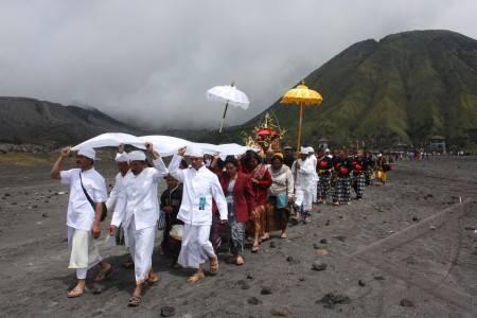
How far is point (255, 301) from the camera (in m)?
5.77
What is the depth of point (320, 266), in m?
7.25
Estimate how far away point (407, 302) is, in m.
5.78
